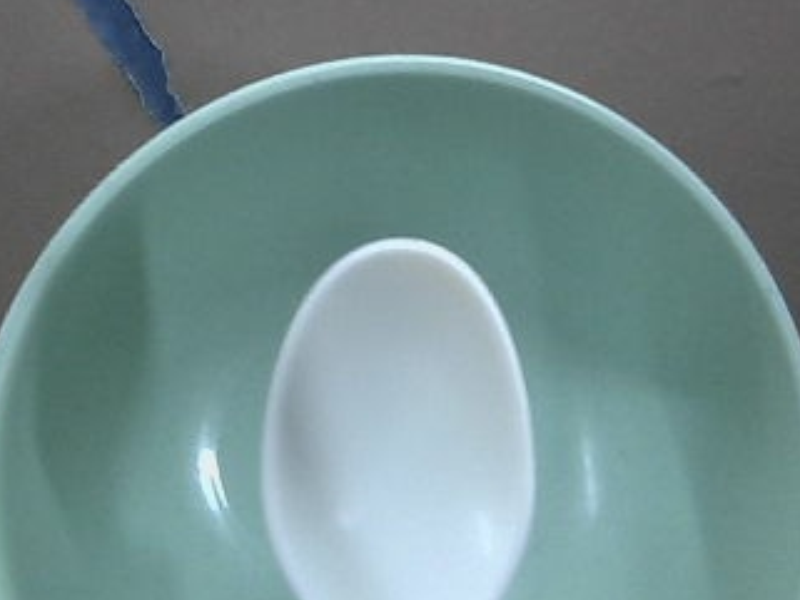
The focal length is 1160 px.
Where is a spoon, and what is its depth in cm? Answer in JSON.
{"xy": [397, 444], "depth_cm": 15.0}
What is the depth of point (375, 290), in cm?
15.6
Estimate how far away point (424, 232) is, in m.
0.226
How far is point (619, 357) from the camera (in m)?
0.225
